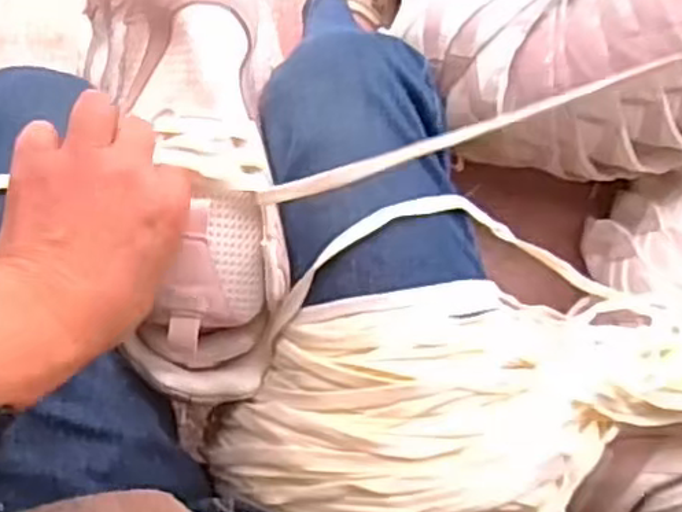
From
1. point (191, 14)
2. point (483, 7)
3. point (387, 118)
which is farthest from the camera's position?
point (483, 7)

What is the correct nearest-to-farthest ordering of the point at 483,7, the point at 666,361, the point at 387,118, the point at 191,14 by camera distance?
the point at 191,14 < the point at 387,118 < the point at 666,361 < the point at 483,7

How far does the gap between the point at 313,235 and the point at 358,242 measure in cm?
2.6

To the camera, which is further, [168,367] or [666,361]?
[666,361]

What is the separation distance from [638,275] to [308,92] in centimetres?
43.7

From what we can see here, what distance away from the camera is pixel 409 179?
435 millimetres

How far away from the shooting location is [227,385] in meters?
0.457

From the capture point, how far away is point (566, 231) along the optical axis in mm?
921

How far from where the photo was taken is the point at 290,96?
45.7cm

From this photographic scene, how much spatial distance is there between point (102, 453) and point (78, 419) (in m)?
0.021

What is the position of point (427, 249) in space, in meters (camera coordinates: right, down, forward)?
(0.042, -0.003, 0.432)

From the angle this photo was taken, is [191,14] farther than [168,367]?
No

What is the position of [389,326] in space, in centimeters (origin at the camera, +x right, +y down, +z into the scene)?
(2.3, 3.5, 42.5)

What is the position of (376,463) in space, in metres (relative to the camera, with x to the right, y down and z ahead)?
(0.016, 0.099, 0.403)

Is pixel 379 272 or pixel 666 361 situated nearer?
pixel 379 272

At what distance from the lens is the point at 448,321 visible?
0.425 m

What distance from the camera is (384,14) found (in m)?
0.860

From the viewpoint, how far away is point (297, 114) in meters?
0.450

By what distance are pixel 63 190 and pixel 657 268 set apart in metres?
0.584

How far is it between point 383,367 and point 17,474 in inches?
7.43

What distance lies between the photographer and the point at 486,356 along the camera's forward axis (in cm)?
41.8

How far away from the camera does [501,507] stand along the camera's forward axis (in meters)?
0.409

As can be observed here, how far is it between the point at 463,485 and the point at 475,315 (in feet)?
0.277
